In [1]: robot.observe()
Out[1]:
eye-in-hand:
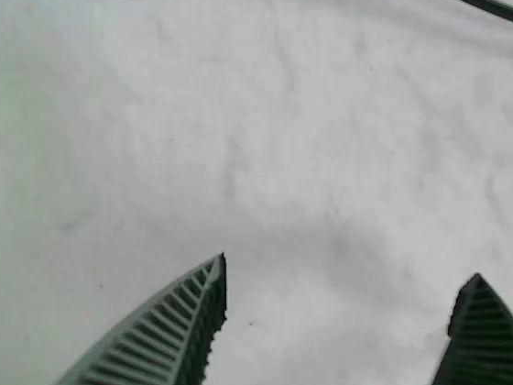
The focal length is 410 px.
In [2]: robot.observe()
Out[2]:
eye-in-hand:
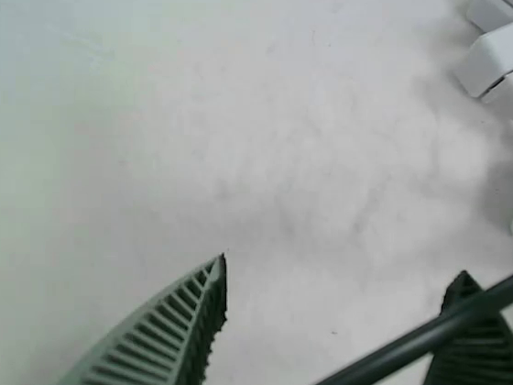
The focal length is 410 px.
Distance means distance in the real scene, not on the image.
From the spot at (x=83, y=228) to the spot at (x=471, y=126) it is 20.0 centimetres.
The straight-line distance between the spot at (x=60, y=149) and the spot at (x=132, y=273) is 8.1 centimetres.
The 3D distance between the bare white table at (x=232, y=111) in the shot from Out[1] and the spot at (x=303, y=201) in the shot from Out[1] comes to 4.4 centimetres.
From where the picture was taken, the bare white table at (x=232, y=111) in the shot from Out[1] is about 15.7 centimetres away.
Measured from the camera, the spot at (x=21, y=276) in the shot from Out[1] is 16.7 centimetres away.
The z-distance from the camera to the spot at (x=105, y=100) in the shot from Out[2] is 22.9 centimetres.
